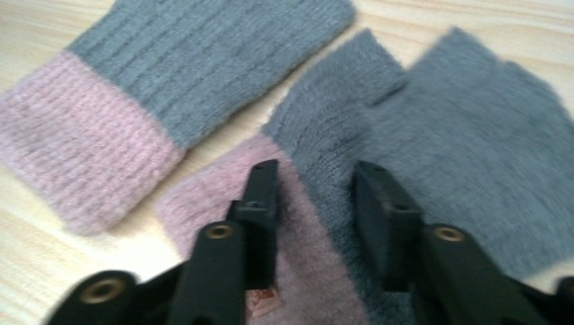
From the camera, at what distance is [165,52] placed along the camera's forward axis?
0.134m

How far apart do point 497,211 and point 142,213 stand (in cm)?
12.8

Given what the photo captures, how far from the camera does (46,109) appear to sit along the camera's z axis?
0.125 metres

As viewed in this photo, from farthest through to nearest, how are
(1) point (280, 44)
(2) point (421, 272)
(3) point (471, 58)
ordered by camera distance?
(1) point (280, 44) → (3) point (471, 58) → (2) point (421, 272)

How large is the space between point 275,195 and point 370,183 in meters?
0.025

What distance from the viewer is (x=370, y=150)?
0.310 ft

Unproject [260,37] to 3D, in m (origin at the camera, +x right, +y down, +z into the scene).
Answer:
(-0.012, -0.056, 0.132)

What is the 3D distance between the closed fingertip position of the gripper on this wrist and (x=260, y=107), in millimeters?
42

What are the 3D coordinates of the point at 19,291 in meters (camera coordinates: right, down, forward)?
(-0.110, 0.053, 0.121)

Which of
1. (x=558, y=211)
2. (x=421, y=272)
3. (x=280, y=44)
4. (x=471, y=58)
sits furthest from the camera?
(x=280, y=44)

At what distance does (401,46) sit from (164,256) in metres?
0.136

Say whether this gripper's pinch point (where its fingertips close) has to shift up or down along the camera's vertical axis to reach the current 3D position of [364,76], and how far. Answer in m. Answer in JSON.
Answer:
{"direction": "up", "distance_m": 0.037}

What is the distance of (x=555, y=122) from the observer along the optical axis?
0.090 metres

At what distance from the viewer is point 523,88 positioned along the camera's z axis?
95mm

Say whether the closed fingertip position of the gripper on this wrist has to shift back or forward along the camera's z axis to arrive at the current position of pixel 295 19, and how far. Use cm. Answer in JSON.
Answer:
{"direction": "forward", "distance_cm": 2.1}

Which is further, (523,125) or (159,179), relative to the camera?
(159,179)

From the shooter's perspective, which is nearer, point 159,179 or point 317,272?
point 317,272

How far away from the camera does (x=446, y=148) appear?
0.092m

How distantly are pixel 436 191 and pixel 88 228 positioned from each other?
123 millimetres

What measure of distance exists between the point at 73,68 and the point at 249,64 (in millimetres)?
80

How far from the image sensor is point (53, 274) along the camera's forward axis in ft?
0.398

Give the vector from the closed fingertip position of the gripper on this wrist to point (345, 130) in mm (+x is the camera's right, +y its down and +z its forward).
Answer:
(10, -17, -18)

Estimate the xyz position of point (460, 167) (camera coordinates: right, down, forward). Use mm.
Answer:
(53, 1, 90)

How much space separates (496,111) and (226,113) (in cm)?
9.6

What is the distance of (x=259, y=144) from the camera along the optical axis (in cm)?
9.9

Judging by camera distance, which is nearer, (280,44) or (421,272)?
(421,272)

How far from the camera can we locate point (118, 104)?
124 millimetres
